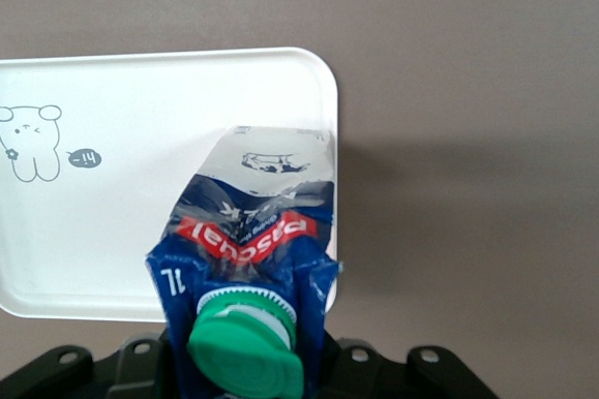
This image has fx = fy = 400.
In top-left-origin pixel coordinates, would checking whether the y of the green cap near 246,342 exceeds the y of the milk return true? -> yes
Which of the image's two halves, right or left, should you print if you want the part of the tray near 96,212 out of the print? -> right
